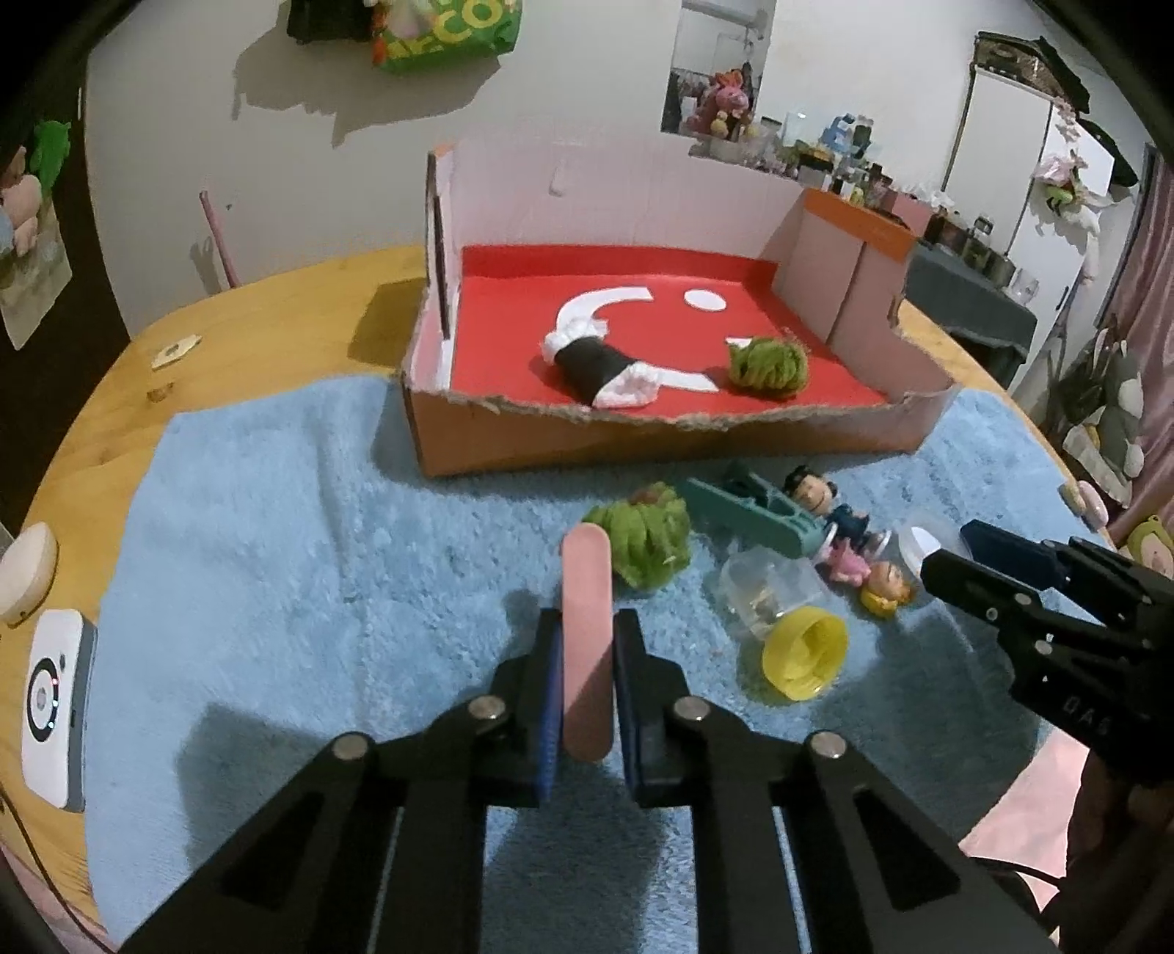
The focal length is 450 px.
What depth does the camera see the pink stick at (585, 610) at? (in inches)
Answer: 4.3 in.
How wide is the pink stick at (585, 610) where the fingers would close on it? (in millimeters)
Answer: 12 mm.
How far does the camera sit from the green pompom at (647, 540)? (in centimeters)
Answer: 14.0 cm.
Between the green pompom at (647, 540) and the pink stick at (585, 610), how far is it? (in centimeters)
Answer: 3.9 cm.
